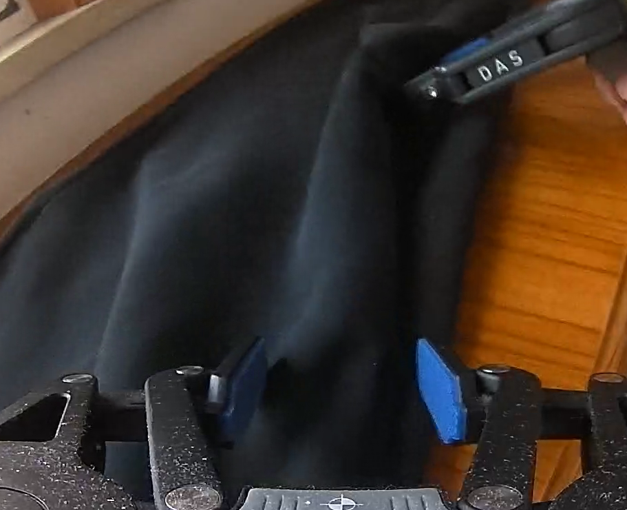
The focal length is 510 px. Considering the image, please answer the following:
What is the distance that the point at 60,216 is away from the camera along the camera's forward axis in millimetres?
282

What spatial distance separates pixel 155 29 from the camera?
1.421 ft

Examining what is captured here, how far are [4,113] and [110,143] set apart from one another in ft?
0.321

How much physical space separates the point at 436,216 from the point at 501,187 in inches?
1.93

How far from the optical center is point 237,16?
50.4cm

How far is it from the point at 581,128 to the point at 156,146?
260 mm

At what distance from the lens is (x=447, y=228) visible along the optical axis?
0.666 feet

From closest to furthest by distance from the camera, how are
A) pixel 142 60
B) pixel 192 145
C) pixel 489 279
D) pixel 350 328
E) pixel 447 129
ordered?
pixel 350 328, pixel 489 279, pixel 447 129, pixel 192 145, pixel 142 60

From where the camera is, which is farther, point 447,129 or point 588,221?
point 447,129

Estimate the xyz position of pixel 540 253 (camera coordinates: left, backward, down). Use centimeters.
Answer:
(-9.4, -19.9, 0.1)

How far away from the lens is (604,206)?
0.204 meters

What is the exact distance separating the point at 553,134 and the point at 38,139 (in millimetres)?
380

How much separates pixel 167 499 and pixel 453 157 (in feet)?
0.670

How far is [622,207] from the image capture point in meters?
0.201

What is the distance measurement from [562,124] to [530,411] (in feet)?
0.730

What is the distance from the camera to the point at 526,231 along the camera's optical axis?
21.0cm

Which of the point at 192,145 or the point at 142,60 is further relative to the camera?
the point at 142,60

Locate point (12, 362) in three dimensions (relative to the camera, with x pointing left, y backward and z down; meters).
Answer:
(0.146, -0.215, 0.054)

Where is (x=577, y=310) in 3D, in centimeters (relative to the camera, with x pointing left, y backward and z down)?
(-9.9, -17.6, 2.2)

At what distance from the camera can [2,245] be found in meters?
0.265

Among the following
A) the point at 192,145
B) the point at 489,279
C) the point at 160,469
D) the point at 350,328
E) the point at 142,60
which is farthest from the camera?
the point at 142,60

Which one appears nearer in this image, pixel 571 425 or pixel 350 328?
pixel 571 425

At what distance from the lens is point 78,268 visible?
0.254 meters
